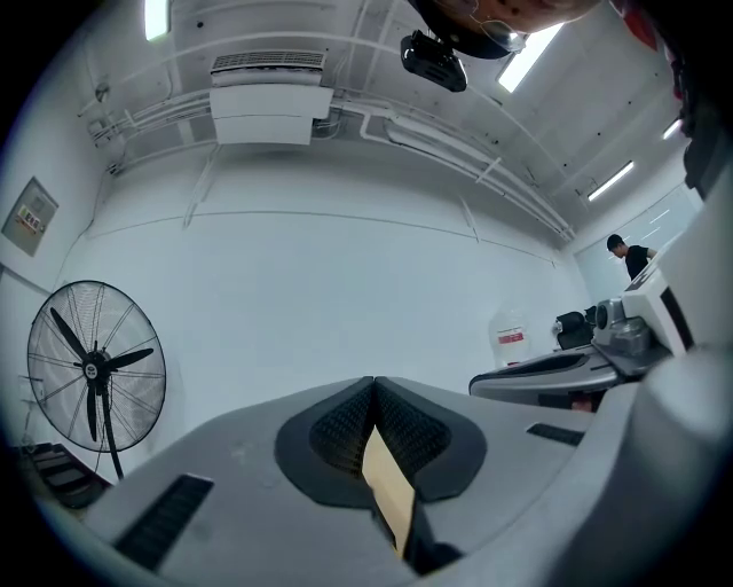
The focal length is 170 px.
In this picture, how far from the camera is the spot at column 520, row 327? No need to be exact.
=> 40in
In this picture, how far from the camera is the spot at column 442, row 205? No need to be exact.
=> 65in
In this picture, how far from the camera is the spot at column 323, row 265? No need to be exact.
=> 40in
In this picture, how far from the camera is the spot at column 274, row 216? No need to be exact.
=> 41in
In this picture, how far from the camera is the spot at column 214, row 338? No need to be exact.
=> 27in
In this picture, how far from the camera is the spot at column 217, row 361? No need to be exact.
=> 26in
